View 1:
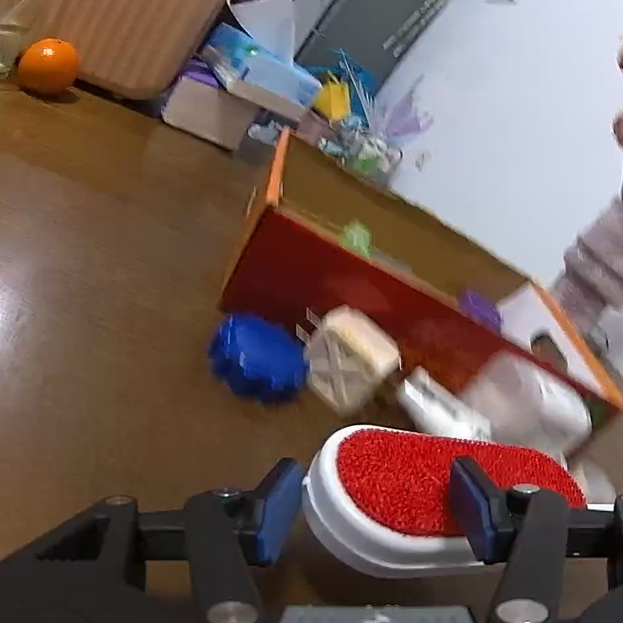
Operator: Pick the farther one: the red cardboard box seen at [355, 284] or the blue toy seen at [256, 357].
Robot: the red cardboard box
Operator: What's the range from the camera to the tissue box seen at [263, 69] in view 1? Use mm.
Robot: 433mm
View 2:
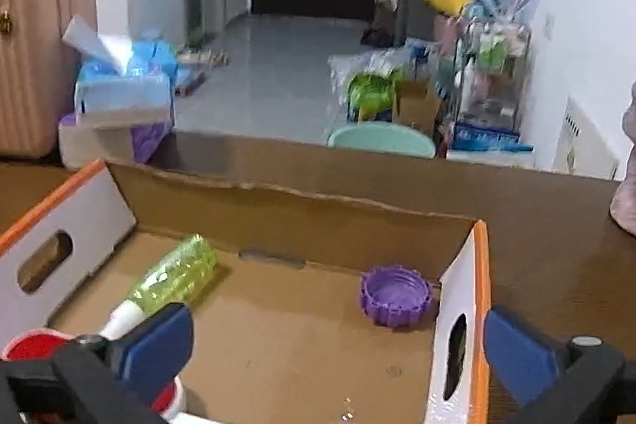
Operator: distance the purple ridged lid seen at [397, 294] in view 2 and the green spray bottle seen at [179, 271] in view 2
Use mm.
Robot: 162mm
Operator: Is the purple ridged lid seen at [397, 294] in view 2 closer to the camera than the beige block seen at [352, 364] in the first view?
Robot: no
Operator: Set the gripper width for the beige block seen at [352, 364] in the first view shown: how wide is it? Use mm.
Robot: 46mm
